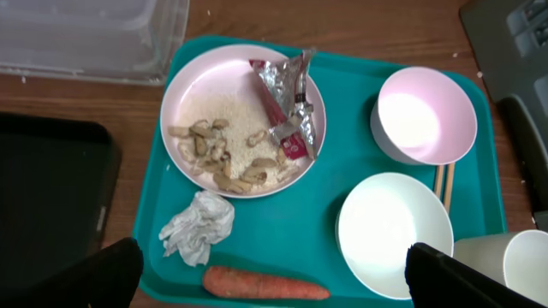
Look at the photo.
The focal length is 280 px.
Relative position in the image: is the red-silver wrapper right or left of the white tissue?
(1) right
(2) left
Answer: 1
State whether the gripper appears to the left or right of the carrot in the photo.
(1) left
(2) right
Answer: 2
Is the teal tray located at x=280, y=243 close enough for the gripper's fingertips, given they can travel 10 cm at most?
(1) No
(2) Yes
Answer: 1
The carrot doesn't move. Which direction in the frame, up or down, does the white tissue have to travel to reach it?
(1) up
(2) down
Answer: 2
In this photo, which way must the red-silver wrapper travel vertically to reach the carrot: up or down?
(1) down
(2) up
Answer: 1
